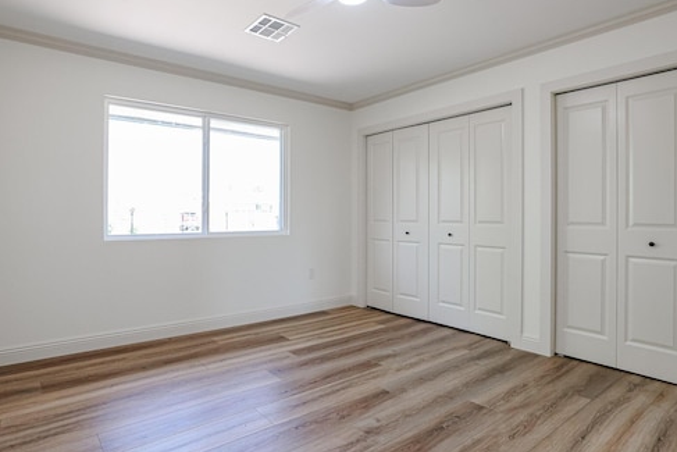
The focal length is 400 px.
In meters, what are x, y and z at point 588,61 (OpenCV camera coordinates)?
(1.88, -1.25, 3.14)

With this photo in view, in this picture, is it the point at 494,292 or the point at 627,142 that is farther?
the point at 494,292

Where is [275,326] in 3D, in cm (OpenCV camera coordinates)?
(-66, 104, 411)

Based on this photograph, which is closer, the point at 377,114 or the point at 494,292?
the point at 494,292

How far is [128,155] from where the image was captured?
3441 millimetres

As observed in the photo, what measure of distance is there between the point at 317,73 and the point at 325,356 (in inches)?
105

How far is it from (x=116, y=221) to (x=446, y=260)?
10.5ft

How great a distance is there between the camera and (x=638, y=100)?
297cm

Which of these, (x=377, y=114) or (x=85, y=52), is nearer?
(x=85, y=52)

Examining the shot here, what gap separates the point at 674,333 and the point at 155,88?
14.6ft

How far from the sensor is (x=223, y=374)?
2.83m

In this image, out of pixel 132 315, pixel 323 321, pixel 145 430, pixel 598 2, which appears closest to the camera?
pixel 145 430

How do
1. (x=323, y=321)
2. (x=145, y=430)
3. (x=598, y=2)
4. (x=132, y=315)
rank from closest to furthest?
(x=145, y=430) → (x=598, y=2) → (x=132, y=315) → (x=323, y=321)

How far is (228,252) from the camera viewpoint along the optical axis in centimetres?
402

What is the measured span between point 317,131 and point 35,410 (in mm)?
3684

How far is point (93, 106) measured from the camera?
3185mm

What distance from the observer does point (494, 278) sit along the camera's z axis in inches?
150

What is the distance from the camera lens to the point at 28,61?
2.88m

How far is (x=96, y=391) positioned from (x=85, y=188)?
1.62m

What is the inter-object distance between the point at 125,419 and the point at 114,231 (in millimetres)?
1779

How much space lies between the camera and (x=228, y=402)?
2.41 metres

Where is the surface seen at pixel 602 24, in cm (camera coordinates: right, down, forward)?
(189, -146, 299)

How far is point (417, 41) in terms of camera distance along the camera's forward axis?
3.24 m
